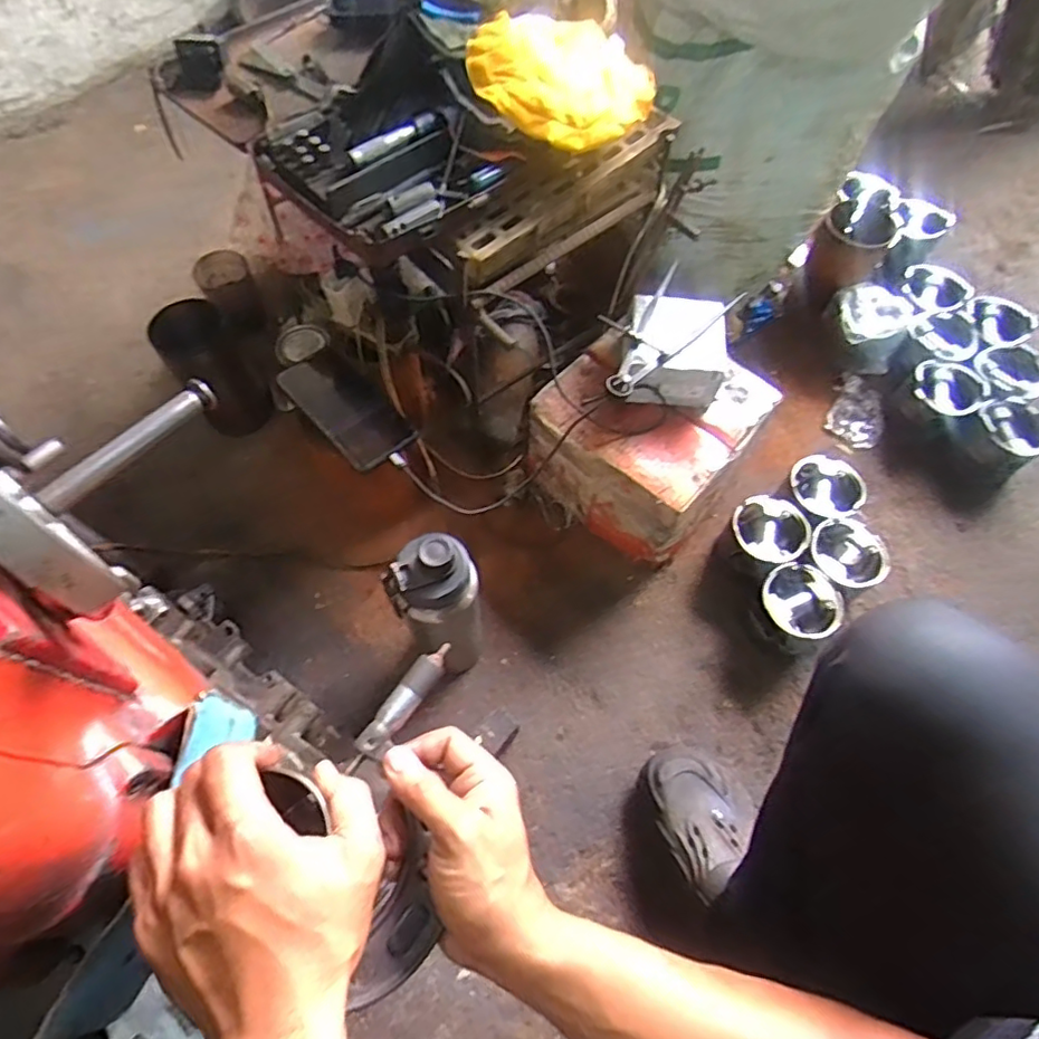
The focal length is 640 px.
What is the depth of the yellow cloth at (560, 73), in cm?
62.1
